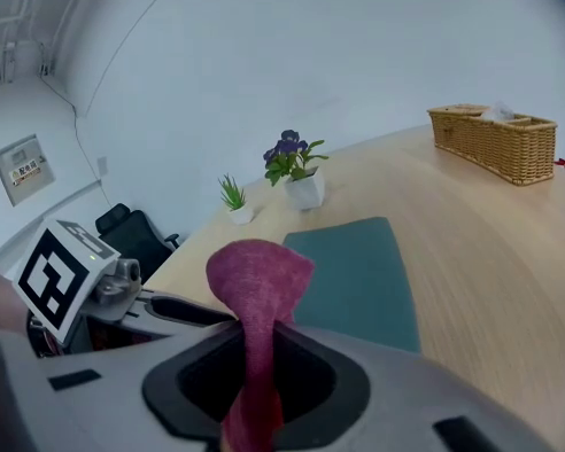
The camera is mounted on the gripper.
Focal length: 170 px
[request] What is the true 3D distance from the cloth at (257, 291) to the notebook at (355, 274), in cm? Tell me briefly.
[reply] Approximately 11.7 cm.
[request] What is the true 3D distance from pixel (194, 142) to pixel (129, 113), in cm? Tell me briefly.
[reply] Approximately 69.2 cm.
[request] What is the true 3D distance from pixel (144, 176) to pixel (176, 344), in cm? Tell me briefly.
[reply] Approximately 166.4 cm.
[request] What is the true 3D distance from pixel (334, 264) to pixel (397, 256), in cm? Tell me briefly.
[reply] Approximately 6.9 cm.
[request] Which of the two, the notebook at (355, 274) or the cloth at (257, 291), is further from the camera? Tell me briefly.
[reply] The notebook, I'd say.
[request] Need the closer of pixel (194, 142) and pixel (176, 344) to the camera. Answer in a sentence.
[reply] Pixel (176, 344) is closer.
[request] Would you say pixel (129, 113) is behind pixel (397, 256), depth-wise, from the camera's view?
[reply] Yes
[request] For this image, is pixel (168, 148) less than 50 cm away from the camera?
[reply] No
